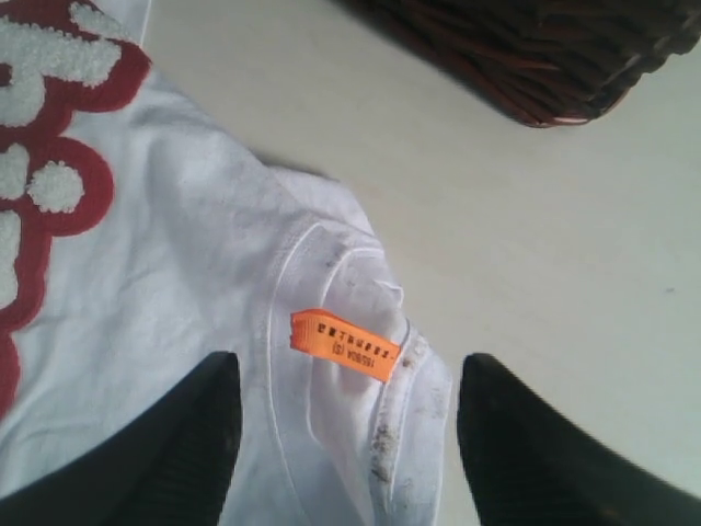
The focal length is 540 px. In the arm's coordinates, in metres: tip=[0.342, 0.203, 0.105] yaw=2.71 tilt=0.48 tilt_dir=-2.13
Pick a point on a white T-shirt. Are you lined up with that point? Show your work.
White T-shirt: pixel (213, 246)
Where the gripper would land: (332, 358)
Error right in the image ≈ -0.053 m
Error up in the image ≈ 0.046 m
Image right, in the arm's axes = (cos(yaw), sin(yaw)) = (cos(2.71), sin(2.71)) = (-0.908, 0.418)
Image up, in the arm's axes = (-sin(yaw), cos(yaw)) = (-0.418, -0.908)
Move = error right × image right + error up × image up = -0.053 × (-0.908, 0.418) + 0.046 × (-0.418, -0.908) = (0.029, -0.064) m
Target = tip + move = (0.342, 0.203) + (0.029, -0.064) = (0.371, 0.139) m
Distance to move = √(0.029² + (-0.064)²) = 0.070 m
Lined up (within 0.02 m)? 0.070 ≥ 0.02, so no
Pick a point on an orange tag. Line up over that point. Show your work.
Orange tag: pixel (322, 334)
Where the gripper would land: (332, 358)
Error right in the image ≈ -0.004 m
Error up in the image ≈ 0.009 m
Image right, in the arm's axes = (cos(yaw), sin(yaw)) = (cos(2.71), sin(2.71)) = (-0.908, 0.418)
Image up, in the arm's axes = (-sin(yaw), cos(yaw)) = (-0.418, -0.908)
Move = error right × image right + error up × image up = -0.004 × (-0.908, 0.418) + 0.009 × (-0.418, -0.908) = (0.000, -0.010) m
Target = tip + move = (0.342, 0.203) + (0.000, -0.010) = (0.342, 0.193) m
Distance to move = √(0.000² + (-0.010)²) = 0.010 m
Already lined up (within 0.02 m)? 0.010 < 0.02, so yes
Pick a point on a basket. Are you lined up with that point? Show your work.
Basket: pixel (555, 63)
Where the gripper would land: (332, 358)
Error right in the image ≈ 0.084 m
Error up in the image ≈ 0.116 m
Image right, in the arm's axes = (cos(yaw), sin(yaw)) = (cos(2.71), sin(2.71)) = (-0.908, 0.418)
Image up, in the arm's axes = (-sin(yaw), cos(yaw)) = (-0.418, -0.908)
Move = error right × image right + error up × image up = 0.084 × (-0.908, 0.418) + 0.116 × (-0.418, -0.908) = (-0.125, -0.070) m
Target = tip + move = (0.342, 0.203) + (-0.125, -0.070) = (0.217, 0.133) m
Distance to move = √((-0.125)² + (-0.070)²) = 0.143 m
Lined up (within 0.02 m)? 0.143 ≥ 0.02, so no
